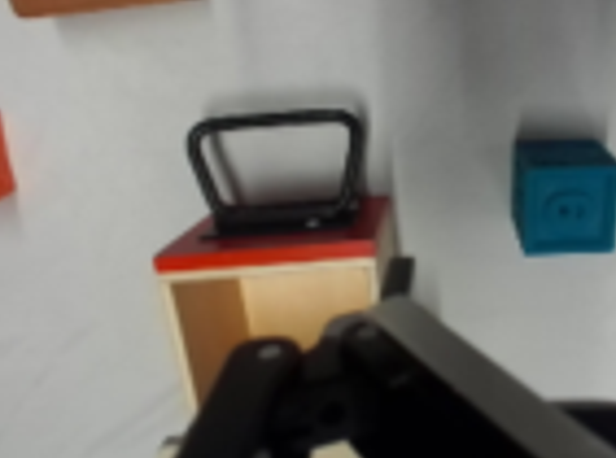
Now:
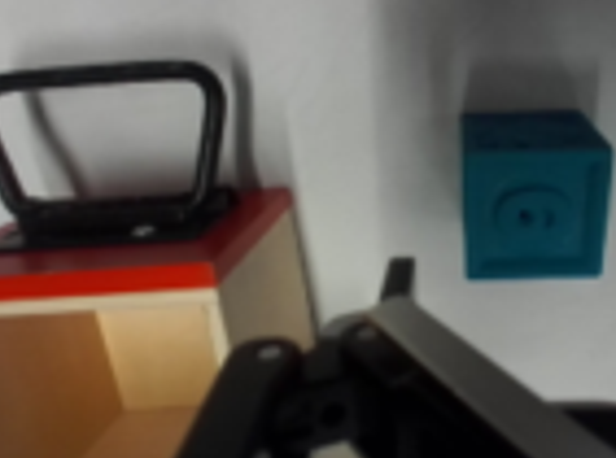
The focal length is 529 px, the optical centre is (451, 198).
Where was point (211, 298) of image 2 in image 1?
[369, 263]
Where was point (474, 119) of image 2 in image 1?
[523, 146]
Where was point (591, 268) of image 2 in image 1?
[609, 247]
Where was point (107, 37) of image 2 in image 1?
[272, 92]
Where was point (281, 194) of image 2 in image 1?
[385, 200]
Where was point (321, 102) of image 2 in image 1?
[416, 135]
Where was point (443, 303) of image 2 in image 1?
[497, 279]
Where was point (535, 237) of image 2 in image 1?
[570, 225]
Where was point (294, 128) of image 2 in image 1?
[397, 153]
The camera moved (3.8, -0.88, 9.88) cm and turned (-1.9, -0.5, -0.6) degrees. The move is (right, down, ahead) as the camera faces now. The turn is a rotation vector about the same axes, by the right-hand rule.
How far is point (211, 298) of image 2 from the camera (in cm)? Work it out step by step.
In image 1: (369, 263)
Lens distortion: small
Without the rotation = (369, 263) rotated by (1.9, 0.5, 0.6) degrees = (373, 244)
Shift in x = 373 - 211 = 162 px
Pixels from centre = 373 - 451 = -78 px
Depth = (focal length * move right - pixels from centre * move ahead) / shift = (529 * 3.8 - (-78) * 9.88) / 162 = (2010.2 - (-770.64)) / 162 = 2780.84 / 162 = 17.2 cm
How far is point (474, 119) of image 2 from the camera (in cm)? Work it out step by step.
In image 1: (523, 146)
Lens distortion: small
Without the rotation = (523, 146) rotated by (1.9, 0.5, 0.6) degrees = (529, 129)
Shift in x = 529 - 474 = 55 px
Pixels from centre = 529 - 451 = 78 px
Depth = (focal length * move right - pixels from centre * move ahead) / shift = (529 * 3.8 - 78 * 9.88) / 55 = (2010.2 - 770.64) / 55 = 1239.56 / 55 = 22.5 cm
